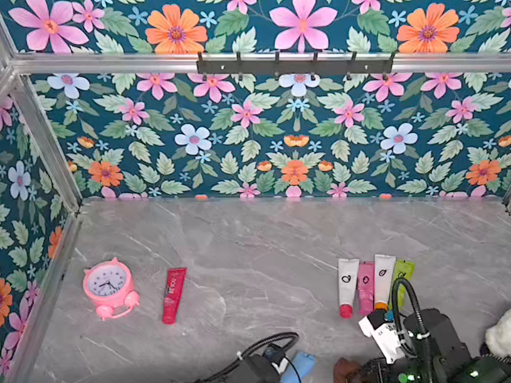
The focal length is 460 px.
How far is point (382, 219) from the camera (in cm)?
119.4
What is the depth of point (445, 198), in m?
1.263
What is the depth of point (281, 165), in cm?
117.2
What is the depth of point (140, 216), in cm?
119.4
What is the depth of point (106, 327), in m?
0.992
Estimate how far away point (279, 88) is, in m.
1.011
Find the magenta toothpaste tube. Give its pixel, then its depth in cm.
(176, 278), 105.5 cm
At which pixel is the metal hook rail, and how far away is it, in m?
(239, 66), 0.932 m
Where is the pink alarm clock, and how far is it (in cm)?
(109, 284), 102.6 cm
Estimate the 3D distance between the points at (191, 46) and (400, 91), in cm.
45.9
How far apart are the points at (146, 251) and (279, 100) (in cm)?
47.8
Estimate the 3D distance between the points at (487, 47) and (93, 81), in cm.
82.5
